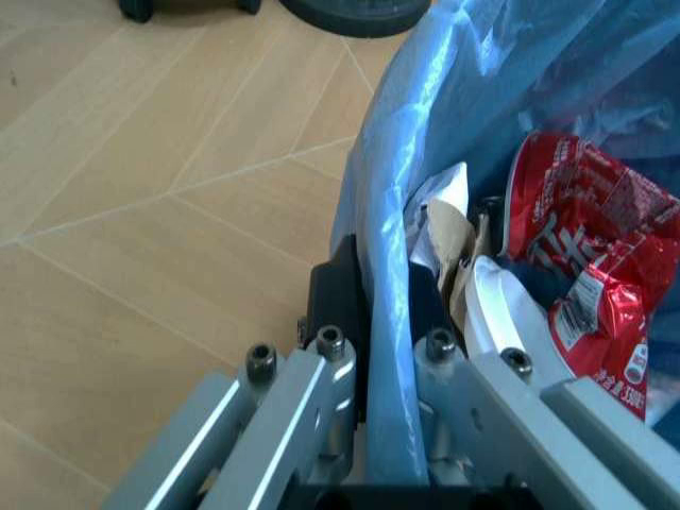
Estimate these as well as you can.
In camera coordinates, the spot at x=616, y=67 has a depth of 5.9 inches.
Depth-wise, of the spot at x=198, y=224 and the spot at x=621, y=81, the nearer is the spot at x=621, y=81.
Of the spot at x=201, y=276 and the spot at x=196, y=34, the one farther from the camera is the spot at x=196, y=34.
The camera sees the spot at x=159, y=179 at a depth of 21.6 inches.
Relative to the camera, the spot at x=461, y=185 sits at a depth of 6.1 inches.
From the spot at x=159, y=179 to the spot at x=201, y=276 it is 6.3 inches.
